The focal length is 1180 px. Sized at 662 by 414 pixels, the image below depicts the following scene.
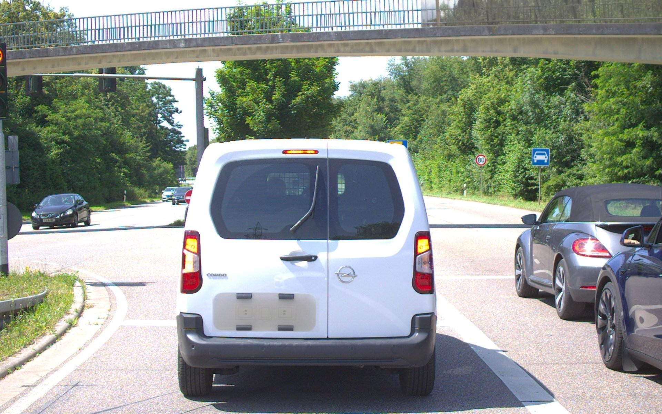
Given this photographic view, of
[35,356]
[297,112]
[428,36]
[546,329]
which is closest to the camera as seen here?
[35,356]

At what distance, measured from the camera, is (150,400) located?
8228 mm

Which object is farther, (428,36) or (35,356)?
(428,36)

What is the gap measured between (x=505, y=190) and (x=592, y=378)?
67386mm

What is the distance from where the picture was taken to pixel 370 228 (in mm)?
9254

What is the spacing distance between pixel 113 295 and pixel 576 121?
44346 mm

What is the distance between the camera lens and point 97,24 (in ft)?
133

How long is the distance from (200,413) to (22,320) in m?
4.42

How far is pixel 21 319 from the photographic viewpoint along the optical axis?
449 inches

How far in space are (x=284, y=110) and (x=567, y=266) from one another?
120 feet

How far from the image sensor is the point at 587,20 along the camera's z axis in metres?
42.7

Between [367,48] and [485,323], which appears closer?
[485,323]

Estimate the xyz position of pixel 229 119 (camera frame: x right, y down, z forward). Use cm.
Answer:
(-429, -359, 5104)

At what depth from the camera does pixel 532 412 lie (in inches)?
306

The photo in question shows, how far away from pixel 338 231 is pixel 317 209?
5.26 feet

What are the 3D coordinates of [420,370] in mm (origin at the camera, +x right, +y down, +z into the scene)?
(605, 1093, 7756)

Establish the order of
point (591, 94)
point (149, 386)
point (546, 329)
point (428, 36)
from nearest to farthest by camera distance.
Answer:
point (149, 386)
point (546, 329)
point (428, 36)
point (591, 94)

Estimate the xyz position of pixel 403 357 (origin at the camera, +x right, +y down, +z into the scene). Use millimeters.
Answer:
(481, 992, 7623)

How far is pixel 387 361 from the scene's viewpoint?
25.0 ft

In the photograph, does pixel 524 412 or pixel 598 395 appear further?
pixel 598 395

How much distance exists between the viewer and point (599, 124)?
5444 cm

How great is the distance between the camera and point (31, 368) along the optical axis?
379 inches

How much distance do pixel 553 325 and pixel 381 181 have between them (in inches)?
217
